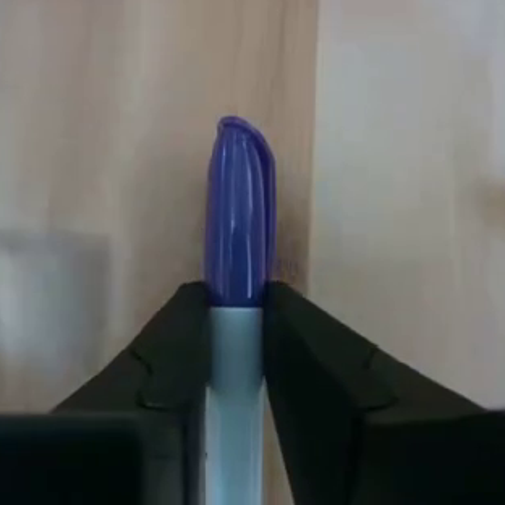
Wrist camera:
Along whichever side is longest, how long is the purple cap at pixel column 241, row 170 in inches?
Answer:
1.3 inches
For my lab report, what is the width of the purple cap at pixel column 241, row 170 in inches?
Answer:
0.5 inches
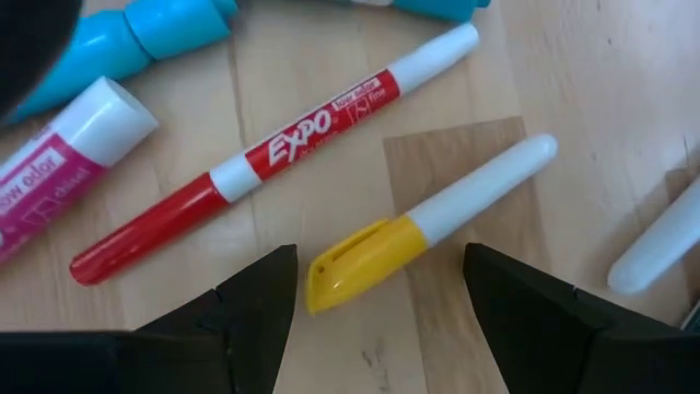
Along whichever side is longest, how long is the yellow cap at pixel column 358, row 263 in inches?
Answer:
1.4 inches
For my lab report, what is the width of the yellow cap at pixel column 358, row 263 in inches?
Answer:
0.6 inches
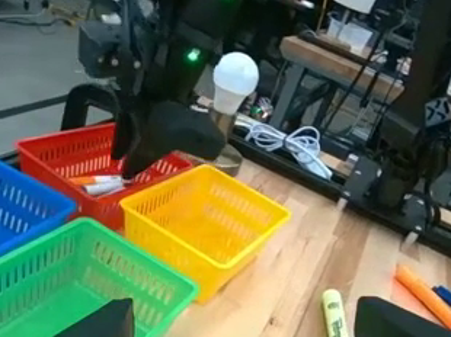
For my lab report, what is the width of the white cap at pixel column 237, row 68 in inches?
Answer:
2.1 inches
